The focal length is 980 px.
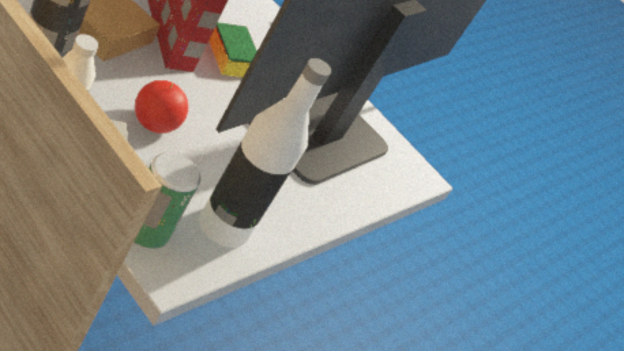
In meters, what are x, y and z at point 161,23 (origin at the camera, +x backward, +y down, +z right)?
(-1.572, -0.247, -0.244)

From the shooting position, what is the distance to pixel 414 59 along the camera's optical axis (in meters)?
1.641

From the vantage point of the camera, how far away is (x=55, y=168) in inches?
39.19

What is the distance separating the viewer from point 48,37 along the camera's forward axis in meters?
1.361

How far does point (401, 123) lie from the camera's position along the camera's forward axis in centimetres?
293.1

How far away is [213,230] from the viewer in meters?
1.317

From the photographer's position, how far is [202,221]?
1331 millimetres

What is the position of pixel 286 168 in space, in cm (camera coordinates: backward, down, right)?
(-124.0, -0.9, -3.2)

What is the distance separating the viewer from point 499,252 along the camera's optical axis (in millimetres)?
2707

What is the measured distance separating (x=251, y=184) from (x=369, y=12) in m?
0.308

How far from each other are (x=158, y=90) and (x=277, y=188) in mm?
247

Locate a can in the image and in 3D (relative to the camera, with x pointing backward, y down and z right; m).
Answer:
(169,199), at (-1.197, 0.030, -0.175)

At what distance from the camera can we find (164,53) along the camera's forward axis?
154.7 centimetres

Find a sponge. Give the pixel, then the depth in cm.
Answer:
(232, 48), 158.9 cm
